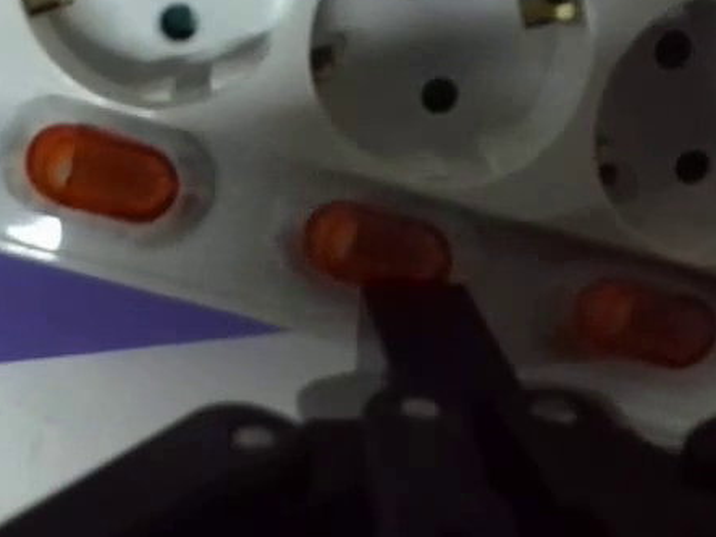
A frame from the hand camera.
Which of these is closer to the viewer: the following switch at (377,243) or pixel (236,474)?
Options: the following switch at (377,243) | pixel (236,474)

pixel (236,474)

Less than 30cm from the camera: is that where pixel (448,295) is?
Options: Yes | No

Yes

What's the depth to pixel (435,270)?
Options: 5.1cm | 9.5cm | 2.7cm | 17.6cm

17.6cm

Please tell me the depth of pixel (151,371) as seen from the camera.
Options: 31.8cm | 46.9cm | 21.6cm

21.6cm

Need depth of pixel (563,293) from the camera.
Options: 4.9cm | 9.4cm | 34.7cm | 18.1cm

18.1cm

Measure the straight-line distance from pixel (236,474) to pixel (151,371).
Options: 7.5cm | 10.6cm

10.6cm

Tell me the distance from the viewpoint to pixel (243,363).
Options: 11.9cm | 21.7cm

21.7cm

